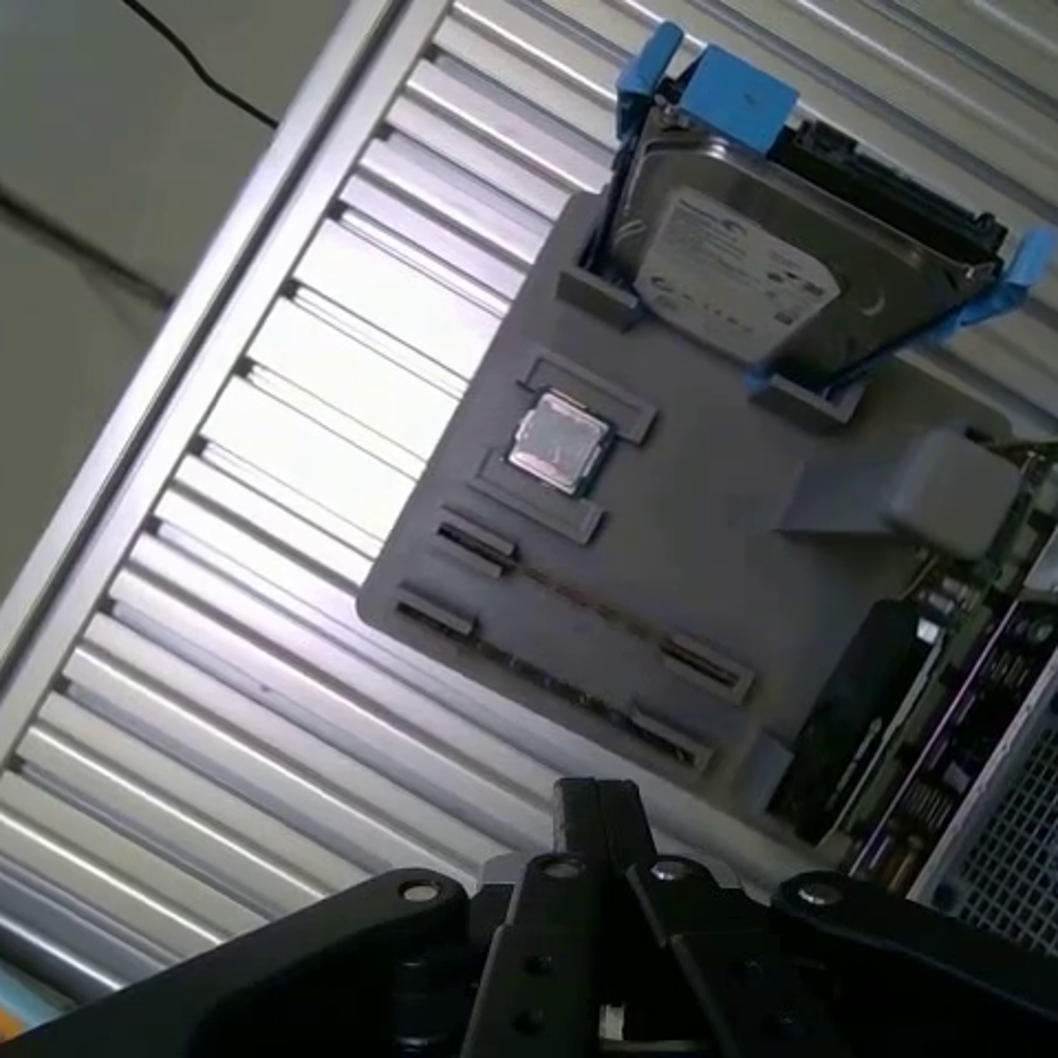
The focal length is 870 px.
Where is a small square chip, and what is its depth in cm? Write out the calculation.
Position in the image: (560, 446)
Opposite edges: (520, 420), (598, 463)
Apparent size = sqrt((598 - 520)^2 + (463 - 420)^2) = 89 px
Physical size: about 3.6 cm
Distance from the camera = focal length * physical size / apparent size = 870 * 3.6 / 89 = 35.2 cm
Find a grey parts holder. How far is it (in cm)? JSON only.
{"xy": [644, 607], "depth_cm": 36.7}
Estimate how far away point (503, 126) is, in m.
0.374
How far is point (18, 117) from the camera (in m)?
1.098
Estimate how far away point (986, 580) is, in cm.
29.4
